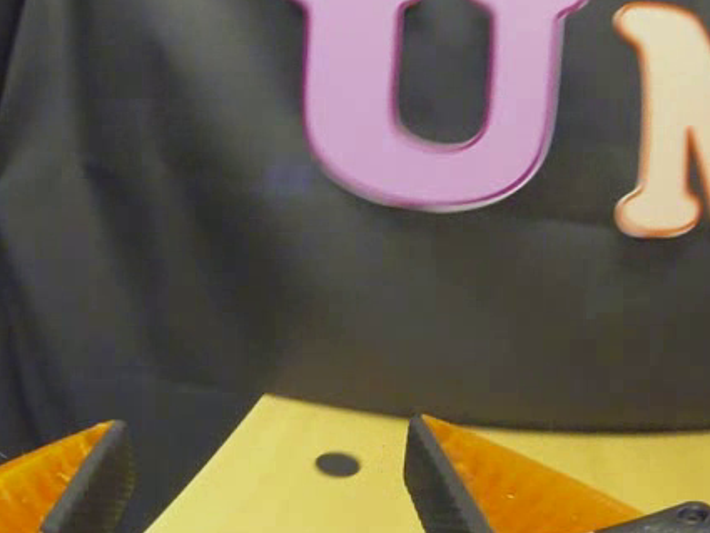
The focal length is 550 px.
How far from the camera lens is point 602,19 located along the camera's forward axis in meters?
0.494

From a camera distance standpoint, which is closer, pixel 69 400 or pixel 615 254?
pixel 615 254

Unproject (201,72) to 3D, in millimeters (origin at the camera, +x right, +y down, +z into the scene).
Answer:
(-179, -261, 577)

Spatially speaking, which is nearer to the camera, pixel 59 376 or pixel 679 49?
pixel 679 49

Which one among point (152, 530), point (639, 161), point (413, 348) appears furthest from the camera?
point (413, 348)

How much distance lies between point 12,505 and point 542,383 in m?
0.663

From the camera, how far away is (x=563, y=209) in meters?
0.573

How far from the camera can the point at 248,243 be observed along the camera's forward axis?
659 mm

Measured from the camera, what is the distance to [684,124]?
1.697ft

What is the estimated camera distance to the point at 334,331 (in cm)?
68.7

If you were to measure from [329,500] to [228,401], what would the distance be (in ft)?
0.937

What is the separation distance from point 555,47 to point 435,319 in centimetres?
38.5

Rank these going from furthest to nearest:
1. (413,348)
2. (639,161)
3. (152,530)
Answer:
(413,348) → (639,161) → (152,530)

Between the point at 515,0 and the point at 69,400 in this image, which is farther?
the point at 69,400

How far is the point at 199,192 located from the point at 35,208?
0.233m

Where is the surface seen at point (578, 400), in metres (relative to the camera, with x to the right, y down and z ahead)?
(0.303, 0.208, 0.656)

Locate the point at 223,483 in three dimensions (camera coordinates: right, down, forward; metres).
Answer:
(-0.134, 0.277, 0.535)

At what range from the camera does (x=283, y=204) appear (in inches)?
24.78

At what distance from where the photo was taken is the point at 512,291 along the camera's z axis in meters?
0.620

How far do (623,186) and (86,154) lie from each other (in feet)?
2.212

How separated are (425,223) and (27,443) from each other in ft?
2.296

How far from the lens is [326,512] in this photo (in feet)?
1.654

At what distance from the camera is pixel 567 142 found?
1.786ft
